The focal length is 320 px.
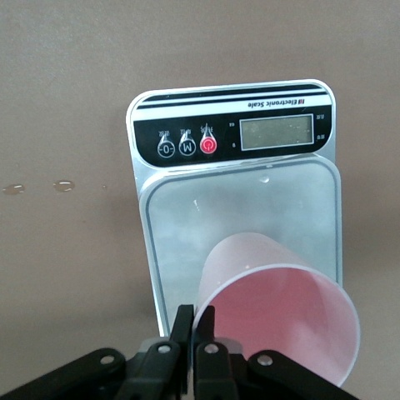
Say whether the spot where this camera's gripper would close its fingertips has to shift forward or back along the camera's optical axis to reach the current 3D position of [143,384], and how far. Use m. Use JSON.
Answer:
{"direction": "back", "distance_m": 0.073}

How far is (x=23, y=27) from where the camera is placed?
215 mm

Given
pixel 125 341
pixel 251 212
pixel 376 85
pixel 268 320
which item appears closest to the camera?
pixel 268 320

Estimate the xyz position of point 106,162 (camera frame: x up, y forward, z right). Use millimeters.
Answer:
(28, 242, -69)

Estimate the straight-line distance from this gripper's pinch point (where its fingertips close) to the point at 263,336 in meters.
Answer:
0.053

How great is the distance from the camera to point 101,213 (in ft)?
0.822

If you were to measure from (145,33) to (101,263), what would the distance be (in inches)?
6.84

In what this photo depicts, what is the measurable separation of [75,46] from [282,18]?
0.476ft

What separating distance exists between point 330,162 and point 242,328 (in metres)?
0.126

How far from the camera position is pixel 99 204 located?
0.248 meters

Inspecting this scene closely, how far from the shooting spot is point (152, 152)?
22.3cm

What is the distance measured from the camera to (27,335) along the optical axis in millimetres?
268

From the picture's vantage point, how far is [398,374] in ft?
1.069

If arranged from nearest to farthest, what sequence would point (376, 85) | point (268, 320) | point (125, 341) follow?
point (268, 320)
point (376, 85)
point (125, 341)

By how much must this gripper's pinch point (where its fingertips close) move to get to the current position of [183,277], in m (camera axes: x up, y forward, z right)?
(0.008, 0.070, -0.010)

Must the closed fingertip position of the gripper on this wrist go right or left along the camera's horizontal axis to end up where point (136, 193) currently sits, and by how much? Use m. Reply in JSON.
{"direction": "left", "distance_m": 0.046}

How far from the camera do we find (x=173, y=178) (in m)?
0.219

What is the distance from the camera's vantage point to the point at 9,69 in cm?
22.0

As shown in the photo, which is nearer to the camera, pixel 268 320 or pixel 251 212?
pixel 268 320

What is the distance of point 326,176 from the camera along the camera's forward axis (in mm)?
222

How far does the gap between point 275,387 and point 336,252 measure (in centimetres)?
16.2

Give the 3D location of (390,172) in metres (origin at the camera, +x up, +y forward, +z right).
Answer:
(0.024, 0.266, 0.162)

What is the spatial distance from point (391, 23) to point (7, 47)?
27.3 centimetres

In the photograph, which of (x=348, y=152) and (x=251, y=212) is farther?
(x=348, y=152)

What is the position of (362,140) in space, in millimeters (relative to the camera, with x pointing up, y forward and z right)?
(49, 257, 133)

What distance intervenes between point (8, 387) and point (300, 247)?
0.269 m

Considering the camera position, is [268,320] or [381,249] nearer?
[268,320]
